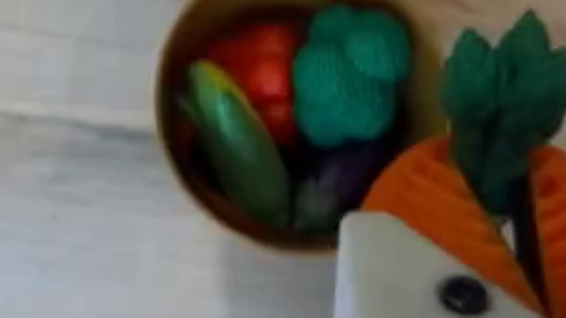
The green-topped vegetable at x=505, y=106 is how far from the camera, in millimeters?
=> 187
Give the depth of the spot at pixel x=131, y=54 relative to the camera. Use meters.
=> 0.401
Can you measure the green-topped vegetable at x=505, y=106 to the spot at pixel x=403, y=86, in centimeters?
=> 15.2
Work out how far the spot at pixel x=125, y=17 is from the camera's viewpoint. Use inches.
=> 15.9
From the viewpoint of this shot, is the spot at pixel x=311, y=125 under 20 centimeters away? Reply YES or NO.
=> NO
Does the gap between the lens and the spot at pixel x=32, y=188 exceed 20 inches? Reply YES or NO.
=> NO
